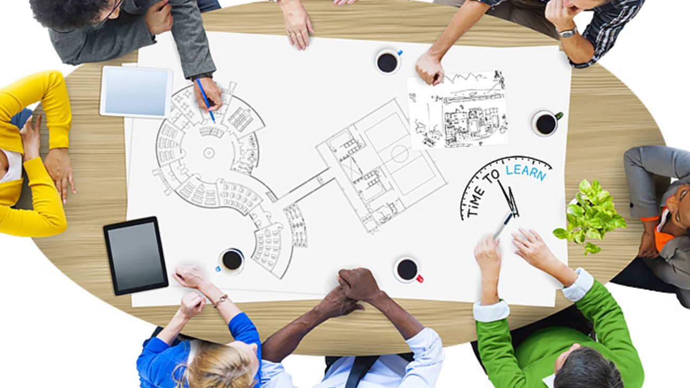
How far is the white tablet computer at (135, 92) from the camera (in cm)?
273.4
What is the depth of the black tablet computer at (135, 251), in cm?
271.5
